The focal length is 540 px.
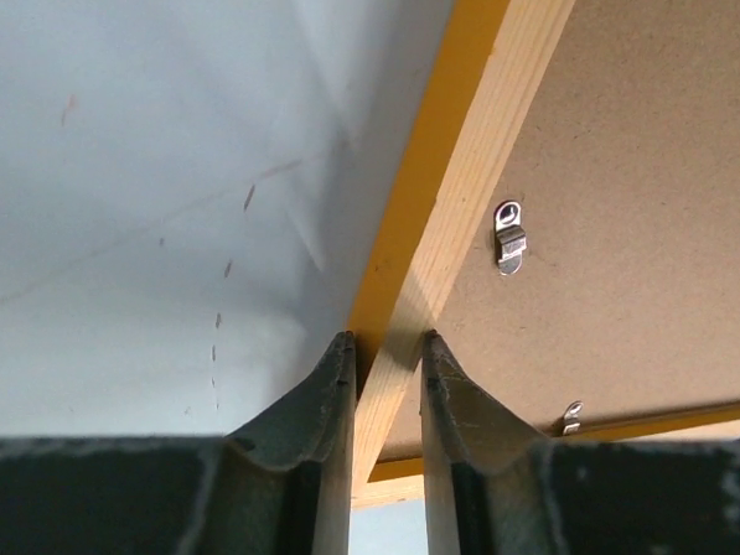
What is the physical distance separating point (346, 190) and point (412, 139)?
0.020 metres

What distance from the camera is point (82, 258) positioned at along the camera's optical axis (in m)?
0.116

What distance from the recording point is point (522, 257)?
16.0 cm

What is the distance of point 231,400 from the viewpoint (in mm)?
156

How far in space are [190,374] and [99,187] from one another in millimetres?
57

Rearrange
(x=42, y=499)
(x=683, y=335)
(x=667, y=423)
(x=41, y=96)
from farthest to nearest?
(x=667, y=423), (x=683, y=335), (x=41, y=96), (x=42, y=499)

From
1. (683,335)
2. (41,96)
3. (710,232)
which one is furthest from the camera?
(683,335)

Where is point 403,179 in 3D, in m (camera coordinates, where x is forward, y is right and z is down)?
(0.130, 0.008, -0.024)

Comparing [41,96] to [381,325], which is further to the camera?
[381,325]

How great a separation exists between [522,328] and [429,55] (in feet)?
0.332

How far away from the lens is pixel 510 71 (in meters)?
0.111

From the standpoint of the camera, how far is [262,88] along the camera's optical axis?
0.108 meters

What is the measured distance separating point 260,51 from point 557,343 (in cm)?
14.6

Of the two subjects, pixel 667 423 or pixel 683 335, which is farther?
pixel 667 423

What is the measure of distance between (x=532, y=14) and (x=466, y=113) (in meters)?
0.023

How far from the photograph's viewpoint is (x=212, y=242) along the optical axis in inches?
4.89

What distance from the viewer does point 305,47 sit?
106 mm

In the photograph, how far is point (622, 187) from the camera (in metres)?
0.158

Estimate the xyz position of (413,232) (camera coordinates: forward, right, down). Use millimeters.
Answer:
(129, 11, -11)

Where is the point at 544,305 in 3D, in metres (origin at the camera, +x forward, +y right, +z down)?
(0.179, 0.060, 0.009)

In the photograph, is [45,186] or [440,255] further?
[440,255]

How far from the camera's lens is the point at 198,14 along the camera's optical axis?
9.7 centimetres

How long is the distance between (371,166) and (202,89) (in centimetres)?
4.1
